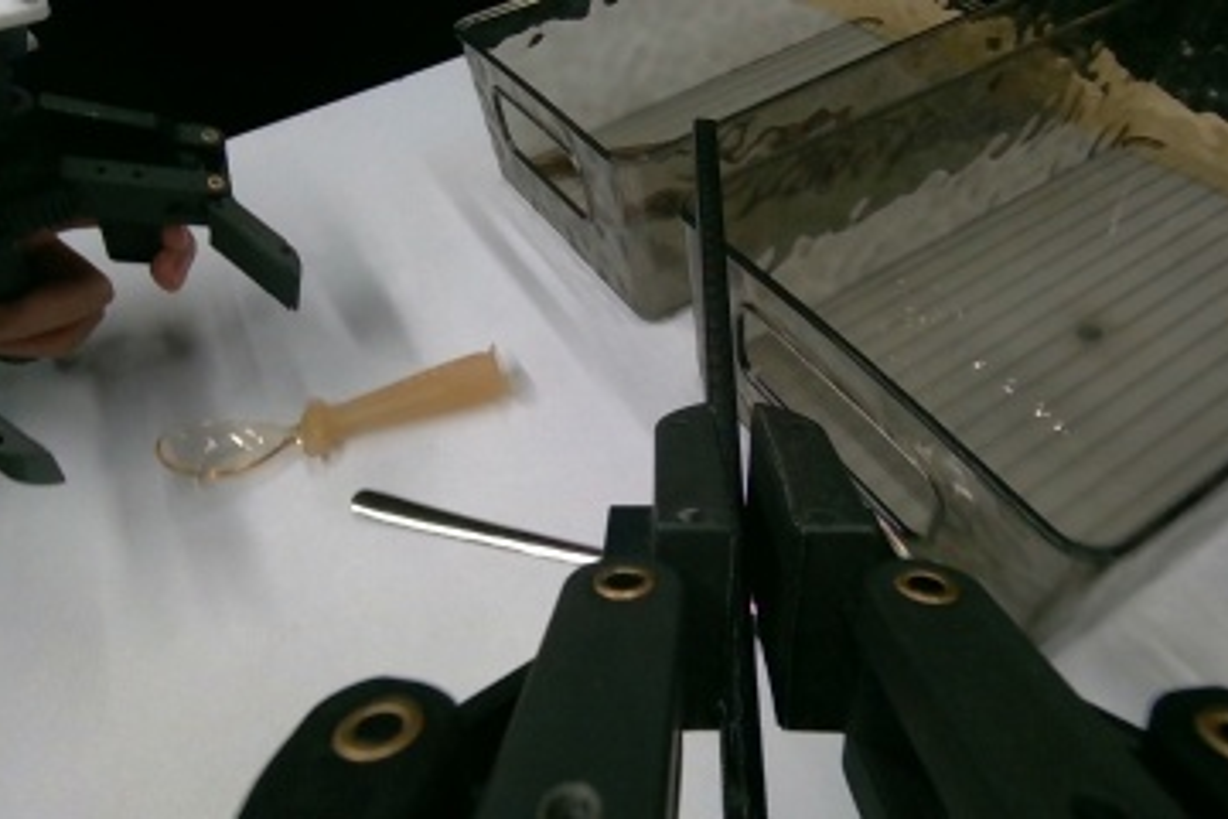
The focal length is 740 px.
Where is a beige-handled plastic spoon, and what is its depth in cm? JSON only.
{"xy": [209, 452], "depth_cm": 28.6}
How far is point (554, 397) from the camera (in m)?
0.285
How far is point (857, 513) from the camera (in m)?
0.075
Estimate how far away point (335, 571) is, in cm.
24.7
